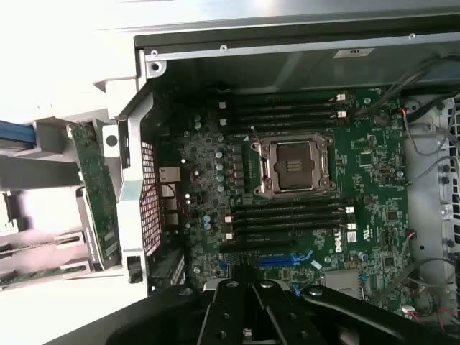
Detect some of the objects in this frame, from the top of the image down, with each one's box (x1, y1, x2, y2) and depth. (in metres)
- black cable: [355, 55, 460, 116], 0.266 m
- green circuit board: [160, 88, 409, 300], 0.355 m
- black cable: [407, 91, 460, 123], 0.359 m
- black RAM slot: [225, 93, 337, 109], 0.350 m
- black RAM slot: [218, 105, 337, 119], 0.350 m
- black RAM slot: [227, 113, 336, 126], 0.350 m
- black RAM slot: [221, 120, 341, 134], 0.351 m
- green circuit board: [68, 124, 119, 266], 0.313 m
- metal CPU socket: [251, 134, 335, 198], 0.350 m
- black RAM slot: [231, 198, 349, 214], 0.352 m
- black RAM slot: [232, 206, 344, 221], 0.351 m
- black RAM slot: [232, 212, 346, 229], 0.351 m
- black RAM slot: [234, 220, 343, 234], 0.352 m
- black RAM slot: [219, 239, 296, 253], 0.350 m
- blue PCIe slot: [221, 250, 313, 270], 0.350 m
- black cable: [370, 258, 455, 304], 0.348 m

